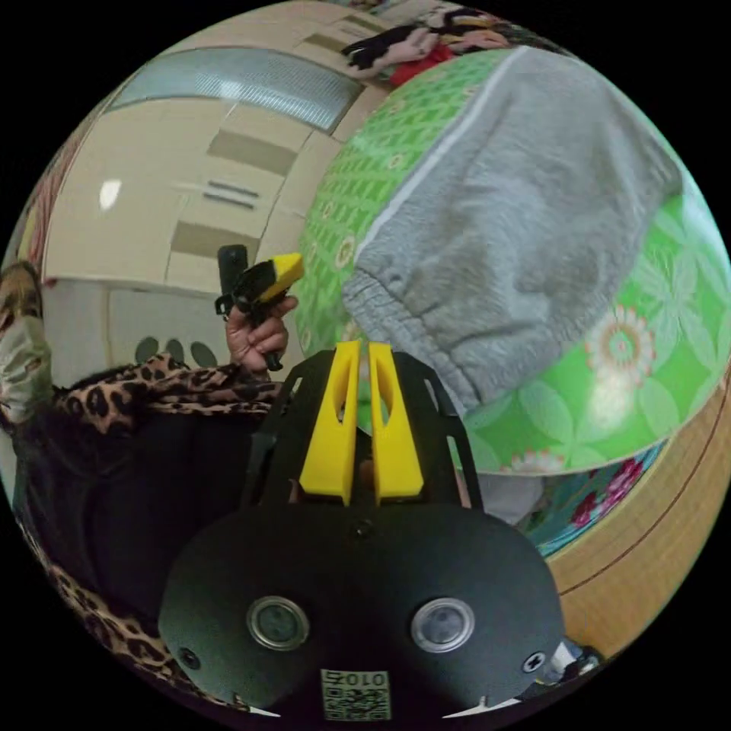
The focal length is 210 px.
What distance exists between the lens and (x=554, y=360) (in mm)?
135

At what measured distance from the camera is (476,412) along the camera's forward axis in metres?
0.190
